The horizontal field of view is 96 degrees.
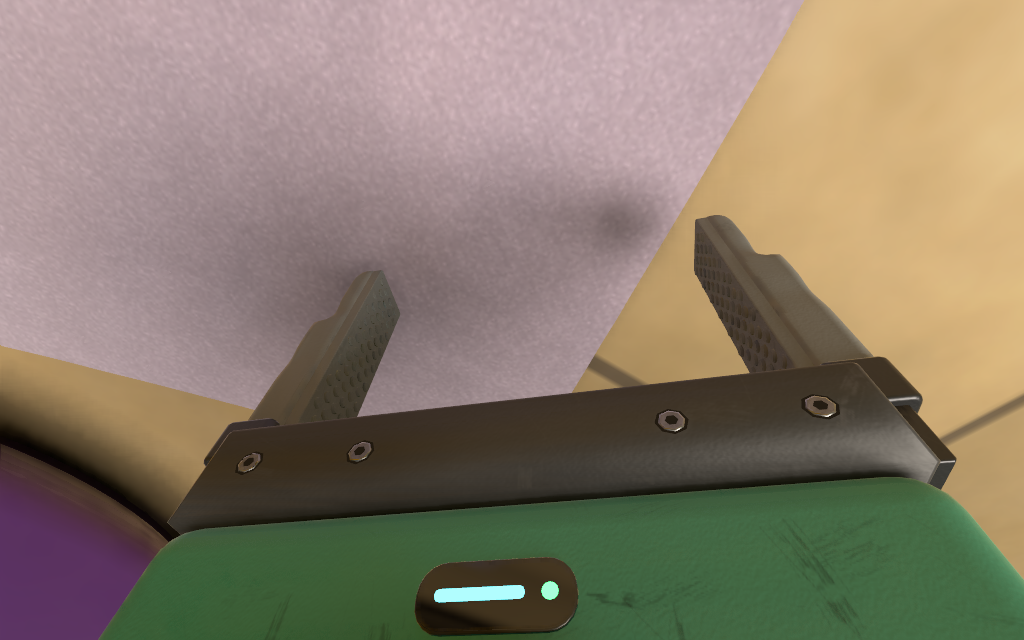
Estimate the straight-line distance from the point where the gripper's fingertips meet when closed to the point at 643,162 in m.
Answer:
0.056

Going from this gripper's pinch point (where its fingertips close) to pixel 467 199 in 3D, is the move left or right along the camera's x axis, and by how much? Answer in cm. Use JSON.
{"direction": "left", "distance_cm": 2.5}

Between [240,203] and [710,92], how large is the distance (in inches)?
7.02

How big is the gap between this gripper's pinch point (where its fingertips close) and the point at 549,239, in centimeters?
2.9

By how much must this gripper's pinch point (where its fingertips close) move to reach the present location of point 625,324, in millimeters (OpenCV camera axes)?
(43, 20, 47)

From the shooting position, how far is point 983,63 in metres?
0.146

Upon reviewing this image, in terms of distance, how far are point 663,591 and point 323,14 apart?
17.5 centimetres

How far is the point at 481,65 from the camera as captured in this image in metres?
0.152

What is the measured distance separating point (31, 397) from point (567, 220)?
311 millimetres

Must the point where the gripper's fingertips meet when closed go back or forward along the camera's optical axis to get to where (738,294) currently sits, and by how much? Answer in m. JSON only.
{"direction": "back", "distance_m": 0.047}

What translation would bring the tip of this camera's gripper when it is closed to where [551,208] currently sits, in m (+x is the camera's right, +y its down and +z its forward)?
(0.007, -0.025, 0.016)

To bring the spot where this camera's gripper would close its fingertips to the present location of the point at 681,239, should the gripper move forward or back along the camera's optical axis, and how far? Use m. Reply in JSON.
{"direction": "forward", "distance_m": 0.022}

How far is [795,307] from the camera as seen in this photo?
0.104m

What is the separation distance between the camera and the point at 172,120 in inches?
6.58

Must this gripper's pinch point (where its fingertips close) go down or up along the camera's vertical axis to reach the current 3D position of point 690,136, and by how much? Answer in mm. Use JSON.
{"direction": "up", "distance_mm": 46}

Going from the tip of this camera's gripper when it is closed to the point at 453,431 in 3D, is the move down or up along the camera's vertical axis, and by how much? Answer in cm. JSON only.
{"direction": "down", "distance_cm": 3.6}

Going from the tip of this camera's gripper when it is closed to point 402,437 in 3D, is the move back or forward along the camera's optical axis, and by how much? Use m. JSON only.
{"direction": "back", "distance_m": 0.085}

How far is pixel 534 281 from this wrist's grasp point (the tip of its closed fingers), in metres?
0.035

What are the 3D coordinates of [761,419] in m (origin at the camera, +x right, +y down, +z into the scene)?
(0.036, 0.014, 0.067)

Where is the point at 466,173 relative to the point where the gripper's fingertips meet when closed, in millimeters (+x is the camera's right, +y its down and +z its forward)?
(-25, -37, 9)
